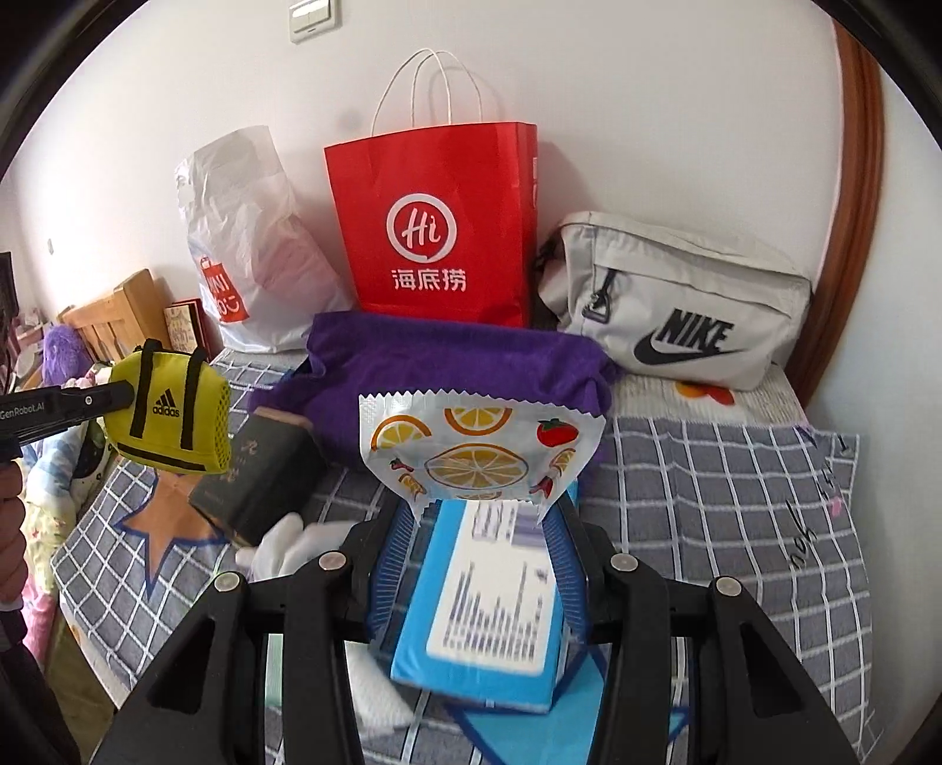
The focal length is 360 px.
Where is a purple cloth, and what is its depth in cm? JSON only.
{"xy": [358, 354], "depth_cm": 45.2}
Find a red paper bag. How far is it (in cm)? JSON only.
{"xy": [436, 208], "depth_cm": 35.2}
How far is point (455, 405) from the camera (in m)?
0.08
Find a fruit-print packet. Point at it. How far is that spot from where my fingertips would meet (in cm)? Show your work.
Where the fingertips would meet: pixel (481, 500), depth ≈ 12.9 cm
Fruit-print packet: pixel (430, 445), depth ≈ 9.0 cm
Ahead = object depth - fingertip depth = 9.0 - 12.9 = -3.9 cm
Right of the fingertips ≈ -1.3 cm
Down from the fingertips ≈ -2.5 cm
Distance = sqrt(ahead^2 + right^2 + down^2) = sqrt((-3.9)^2 + (-1.3)^2 + (-2.5)^2) = 4.8 cm
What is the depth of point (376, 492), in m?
0.30
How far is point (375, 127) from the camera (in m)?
0.39
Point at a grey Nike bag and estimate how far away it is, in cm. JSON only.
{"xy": [672, 303], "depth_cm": 34.2}
